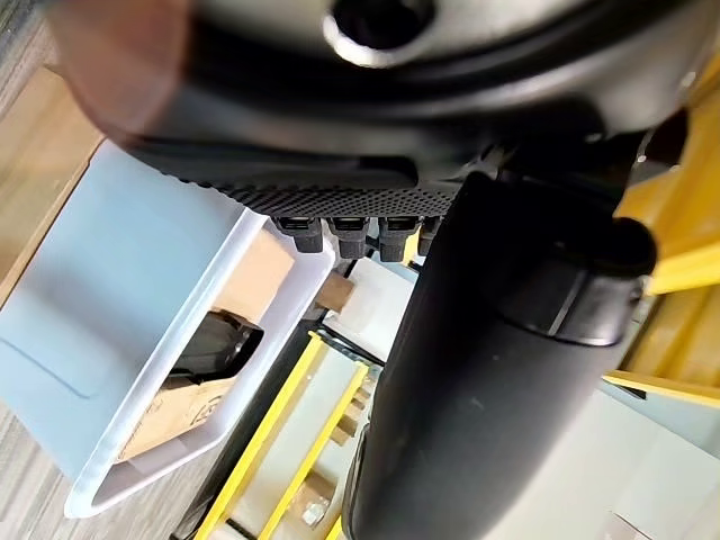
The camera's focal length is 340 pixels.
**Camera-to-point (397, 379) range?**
Around 7.3 cm

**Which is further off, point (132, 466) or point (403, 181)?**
Point (132, 466)

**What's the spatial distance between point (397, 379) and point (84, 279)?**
Around 55.4 cm

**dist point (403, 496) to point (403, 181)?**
Around 7.0 cm

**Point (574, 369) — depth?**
Around 6.0 cm

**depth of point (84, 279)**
Around 45.8 cm

